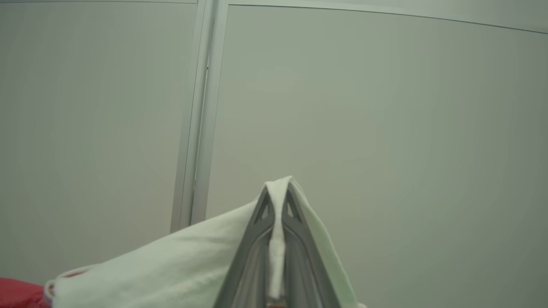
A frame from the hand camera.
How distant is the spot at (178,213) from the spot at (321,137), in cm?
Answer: Approx. 33.8 centimetres.
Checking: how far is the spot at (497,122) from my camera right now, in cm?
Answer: Approx. 39.3 centimetres.
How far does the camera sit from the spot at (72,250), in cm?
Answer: Approx. 44.4 centimetres.
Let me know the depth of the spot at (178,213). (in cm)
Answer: Approx. 44.9 centimetres.
